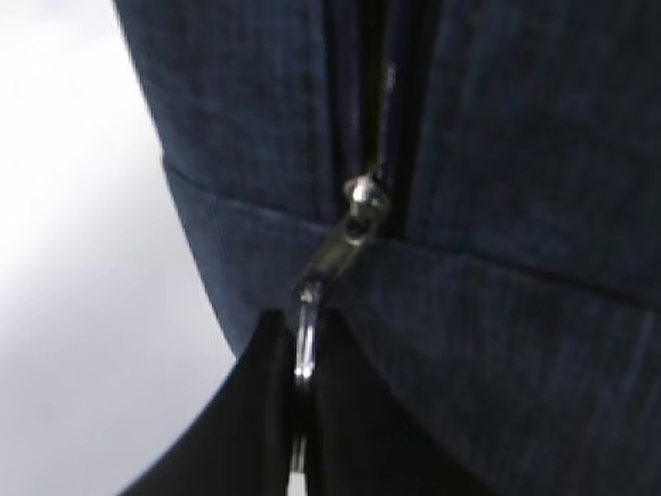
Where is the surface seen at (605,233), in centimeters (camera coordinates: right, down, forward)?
(3.3, -0.2, 8.6)

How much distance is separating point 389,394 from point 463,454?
0.166 ft

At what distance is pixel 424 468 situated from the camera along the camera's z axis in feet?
0.25

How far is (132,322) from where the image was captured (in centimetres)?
25.4

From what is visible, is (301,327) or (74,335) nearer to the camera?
(301,327)

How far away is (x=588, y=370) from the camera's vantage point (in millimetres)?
105

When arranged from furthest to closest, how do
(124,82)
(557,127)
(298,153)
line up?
(124,82), (298,153), (557,127)

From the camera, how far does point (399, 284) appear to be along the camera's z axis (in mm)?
115

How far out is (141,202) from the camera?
11.99 inches

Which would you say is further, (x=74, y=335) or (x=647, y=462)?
(x=74, y=335)

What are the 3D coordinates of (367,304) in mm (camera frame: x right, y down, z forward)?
(6, 10, 121)

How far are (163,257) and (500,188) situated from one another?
20.8 cm

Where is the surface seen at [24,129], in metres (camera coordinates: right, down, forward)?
(-0.168, -0.065, 0.373)

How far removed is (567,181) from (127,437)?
0.18 metres

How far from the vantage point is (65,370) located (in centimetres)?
24.5

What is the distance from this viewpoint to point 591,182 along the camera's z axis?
0.08 meters

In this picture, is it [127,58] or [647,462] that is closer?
[647,462]

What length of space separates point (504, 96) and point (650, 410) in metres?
0.06

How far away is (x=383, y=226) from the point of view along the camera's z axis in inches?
4.25

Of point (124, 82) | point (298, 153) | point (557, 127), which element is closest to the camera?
point (557, 127)

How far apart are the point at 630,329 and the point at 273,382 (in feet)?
0.16

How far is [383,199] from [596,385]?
1.65 inches

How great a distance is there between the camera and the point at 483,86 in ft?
0.26
